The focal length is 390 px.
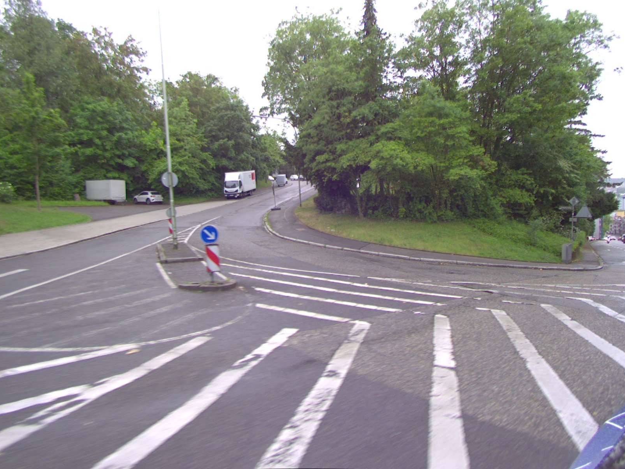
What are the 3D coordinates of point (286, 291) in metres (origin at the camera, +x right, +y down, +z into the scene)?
(-0.58, 1.24, 8.72)

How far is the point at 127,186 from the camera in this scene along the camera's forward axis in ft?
158

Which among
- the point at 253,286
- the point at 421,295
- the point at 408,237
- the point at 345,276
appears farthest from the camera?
the point at 408,237

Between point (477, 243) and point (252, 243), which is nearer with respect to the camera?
point (252, 243)

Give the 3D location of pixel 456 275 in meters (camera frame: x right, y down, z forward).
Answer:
(4.53, 1.24, 12.35)

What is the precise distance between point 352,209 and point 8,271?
19.8 metres

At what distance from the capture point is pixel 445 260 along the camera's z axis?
54.8 feet

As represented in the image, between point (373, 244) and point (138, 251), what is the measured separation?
1044 centimetres

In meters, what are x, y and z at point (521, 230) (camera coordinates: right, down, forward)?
(12.20, -0.22, 22.85)

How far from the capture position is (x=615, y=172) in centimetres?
6451

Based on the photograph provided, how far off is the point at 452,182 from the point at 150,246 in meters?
17.0

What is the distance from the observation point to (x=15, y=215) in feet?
79.1

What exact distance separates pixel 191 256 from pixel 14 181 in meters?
37.1

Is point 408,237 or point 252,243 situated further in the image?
point 408,237

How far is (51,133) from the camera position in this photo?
30176mm

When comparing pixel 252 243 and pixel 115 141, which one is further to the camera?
pixel 115 141

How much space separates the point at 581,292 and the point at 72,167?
50.6 m

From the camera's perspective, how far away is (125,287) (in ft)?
28.4

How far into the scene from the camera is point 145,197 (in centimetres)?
4566

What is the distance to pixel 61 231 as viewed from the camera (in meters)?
21.0

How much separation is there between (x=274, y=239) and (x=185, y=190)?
3188 cm

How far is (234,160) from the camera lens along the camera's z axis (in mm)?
54916

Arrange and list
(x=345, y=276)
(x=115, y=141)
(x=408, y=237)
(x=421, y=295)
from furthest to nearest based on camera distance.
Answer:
(x=115, y=141), (x=408, y=237), (x=345, y=276), (x=421, y=295)
